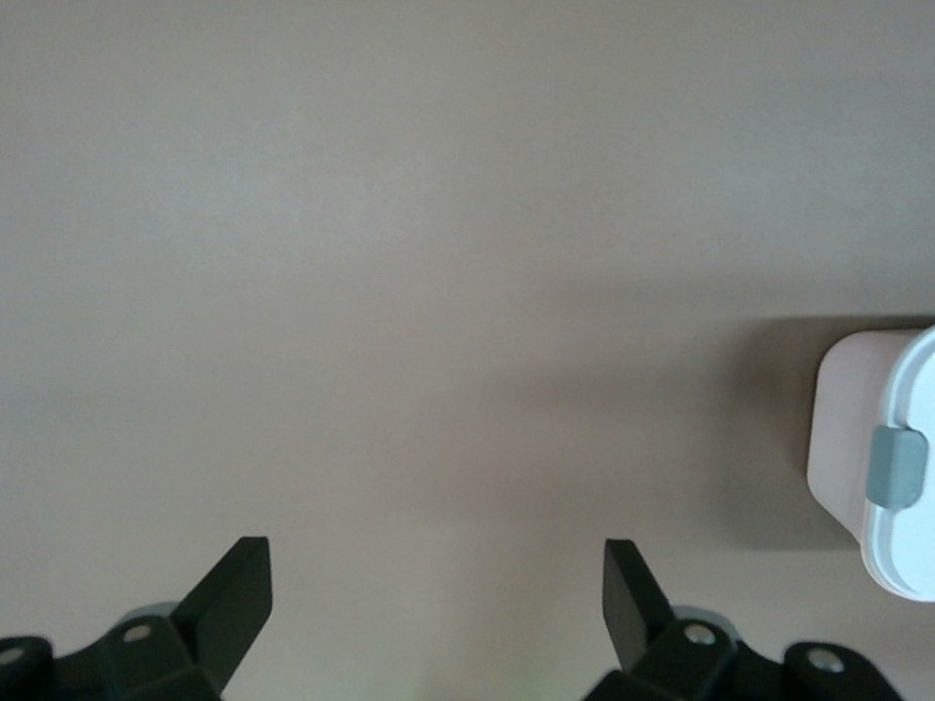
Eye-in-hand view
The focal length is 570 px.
The left/right displacement of the box near (899, 468) relative to the tool tip is thirty-four centimetres right.
Looking down the gripper's axis, the fingertips are behind the box near (899, 468) by twenty-seven centimetres.
